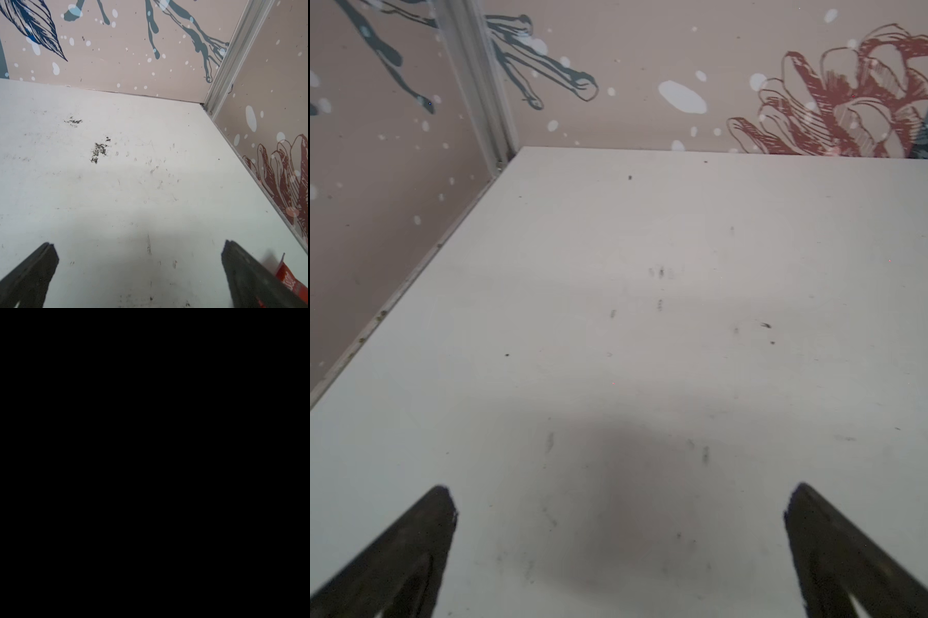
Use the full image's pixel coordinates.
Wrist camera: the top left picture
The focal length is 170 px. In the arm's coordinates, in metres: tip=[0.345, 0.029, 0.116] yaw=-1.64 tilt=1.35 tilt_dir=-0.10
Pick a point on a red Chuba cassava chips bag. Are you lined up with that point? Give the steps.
Red Chuba cassava chips bag: pixel (286, 275)
Where the gripper would land if lowered straight down: (119, 301)
Gap right in the image ≈ 0.179 m
Gap up in the image ≈ 0.022 m
Image right, in the arm's axes = (cos(yaw), sin(yaw)) = (cos(-1.64), sin(-1.64)) = (-0.069, -0.998)
Image up, in the arm's axes = (-sin(yaw), cos(yaw)) = (0.998, -0.069)
Move = gap right * image right + gap up * image up = 0.179 * (-0.069, -0.998) + 0.022 * (0.998, -0.069) = (0.010, -0.180) m
New position = tip + move = (0.345, 0.029) + (0.010, -0.180) = (0.355, -0.151) m
Distance to move = sqrt(0.010^2 + (-0.180)^2) = 0.180 m
Lined up (within 0.02 m)? 0.180 >= 0.02, so no
